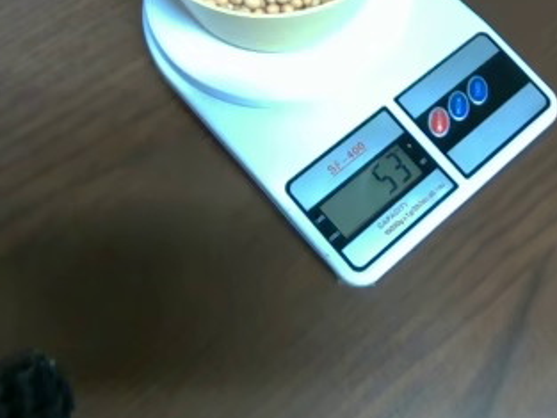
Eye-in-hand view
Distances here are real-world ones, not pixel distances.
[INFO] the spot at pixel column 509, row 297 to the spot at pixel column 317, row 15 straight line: 16.0 cm.
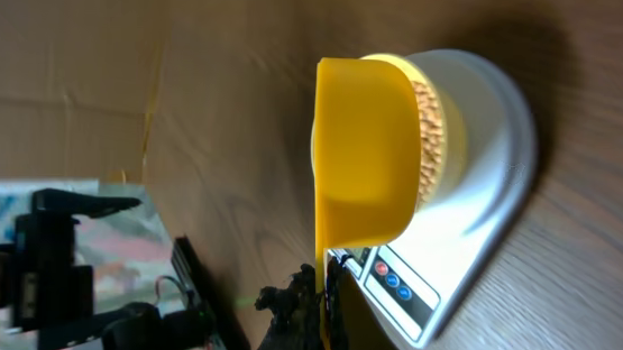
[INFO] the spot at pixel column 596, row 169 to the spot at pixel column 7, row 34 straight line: 95.5 cm.
